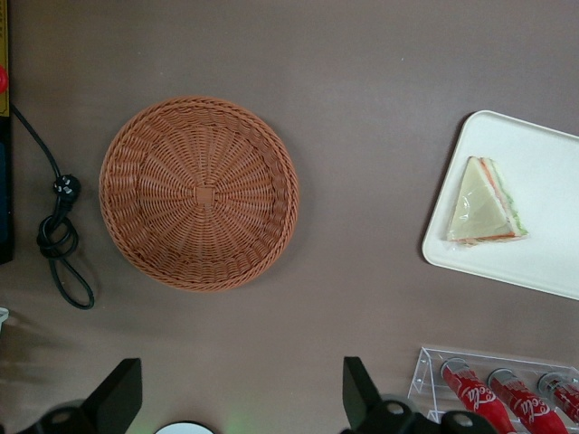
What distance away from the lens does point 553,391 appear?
640 mm

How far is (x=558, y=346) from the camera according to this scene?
651 millimetres

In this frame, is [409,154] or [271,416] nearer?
[409,154]

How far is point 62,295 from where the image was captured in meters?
0.593

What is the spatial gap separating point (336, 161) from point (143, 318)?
432 mm

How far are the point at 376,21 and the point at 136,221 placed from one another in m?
0.487

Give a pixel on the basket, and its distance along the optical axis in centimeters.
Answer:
(200, 193), 56.5 centimeters

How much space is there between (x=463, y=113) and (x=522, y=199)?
0.180 m

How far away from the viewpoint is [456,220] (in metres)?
0.595

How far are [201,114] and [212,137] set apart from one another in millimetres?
39

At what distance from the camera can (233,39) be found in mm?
532

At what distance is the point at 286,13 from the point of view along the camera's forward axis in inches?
20.78

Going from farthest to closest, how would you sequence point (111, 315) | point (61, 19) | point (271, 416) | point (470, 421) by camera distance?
point (271, 416), point (111, 315), point (61, 19), point (470, 421)

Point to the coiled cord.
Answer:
[59,245]

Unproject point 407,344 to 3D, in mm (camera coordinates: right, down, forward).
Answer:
(212, 225, 641)

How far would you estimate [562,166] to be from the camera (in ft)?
1.913

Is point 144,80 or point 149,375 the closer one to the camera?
point 144,80

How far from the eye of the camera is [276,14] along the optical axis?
52.8cm

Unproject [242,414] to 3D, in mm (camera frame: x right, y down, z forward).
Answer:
(-92, 364, 658)
